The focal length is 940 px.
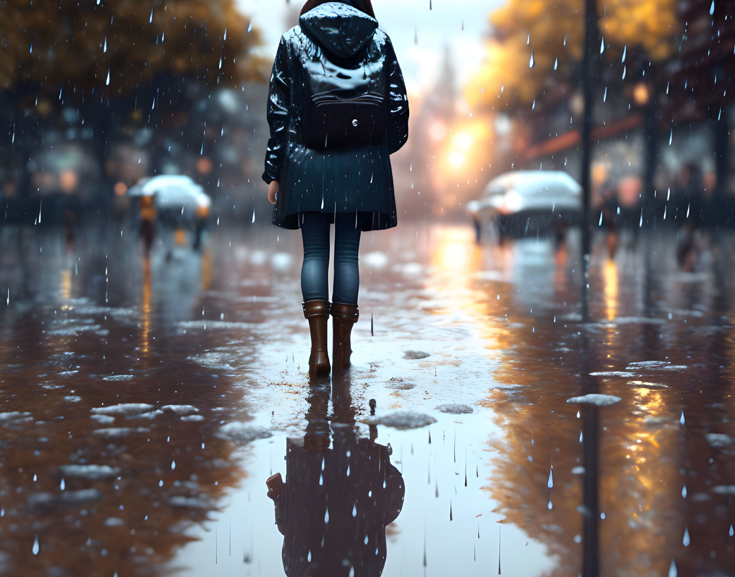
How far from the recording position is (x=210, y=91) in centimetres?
3429

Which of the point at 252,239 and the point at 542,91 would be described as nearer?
the point at 252,239

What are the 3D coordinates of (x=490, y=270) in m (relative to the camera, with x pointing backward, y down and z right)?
(-13.43, -0.26, 1.76)

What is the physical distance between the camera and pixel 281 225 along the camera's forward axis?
17.1ft

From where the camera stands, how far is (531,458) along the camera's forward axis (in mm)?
3342

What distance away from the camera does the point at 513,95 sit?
130 ft

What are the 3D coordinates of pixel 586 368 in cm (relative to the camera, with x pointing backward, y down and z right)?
(-520, 44, 122)

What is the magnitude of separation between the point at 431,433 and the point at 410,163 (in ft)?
245

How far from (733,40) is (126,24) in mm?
17299

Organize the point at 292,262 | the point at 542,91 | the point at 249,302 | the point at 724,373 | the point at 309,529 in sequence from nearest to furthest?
the point at 309,529, the point at 724,373, the point at 249,302, the point at 292,262, the point at 542,91

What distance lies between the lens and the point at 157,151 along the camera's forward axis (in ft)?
121

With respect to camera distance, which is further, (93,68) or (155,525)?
(93,68)

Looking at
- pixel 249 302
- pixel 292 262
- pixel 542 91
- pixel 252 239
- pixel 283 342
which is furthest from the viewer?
pixel 542 91

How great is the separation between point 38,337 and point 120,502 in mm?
3964

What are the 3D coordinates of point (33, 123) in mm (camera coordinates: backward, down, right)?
(-33802, -5962, -12056)

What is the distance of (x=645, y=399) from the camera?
4.32 meters

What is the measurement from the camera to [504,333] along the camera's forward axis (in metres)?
6.63

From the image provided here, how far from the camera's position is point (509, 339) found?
6304 millimetres

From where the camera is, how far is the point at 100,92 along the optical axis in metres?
30.4

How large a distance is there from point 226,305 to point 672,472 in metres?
6.03

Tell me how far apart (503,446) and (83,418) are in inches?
69.9

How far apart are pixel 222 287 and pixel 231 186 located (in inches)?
2035

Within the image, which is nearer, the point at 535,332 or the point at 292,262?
the point at 535,332
